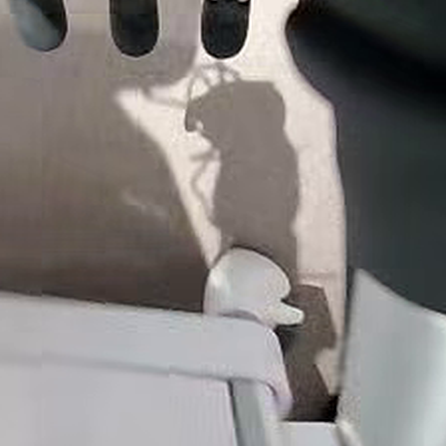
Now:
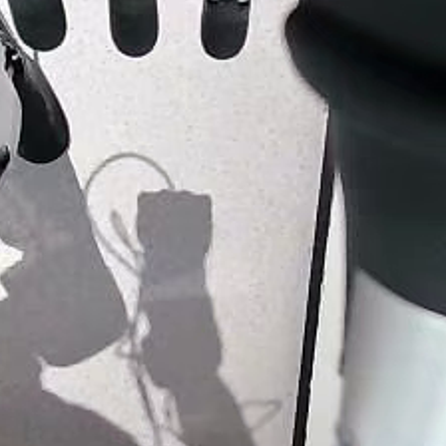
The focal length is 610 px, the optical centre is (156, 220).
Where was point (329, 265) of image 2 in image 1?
out of view
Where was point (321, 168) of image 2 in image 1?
out of view
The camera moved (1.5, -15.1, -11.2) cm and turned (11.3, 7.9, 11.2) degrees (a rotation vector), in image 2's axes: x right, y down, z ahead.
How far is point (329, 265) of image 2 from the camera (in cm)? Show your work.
Same point in image 1: out of view, so can't triangulate
Depth by eye: about 78.6 cm
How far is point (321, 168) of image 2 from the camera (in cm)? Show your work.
Same point in image 1: out of view, so can't triangulate
Depth by eye: about 77.5 cm
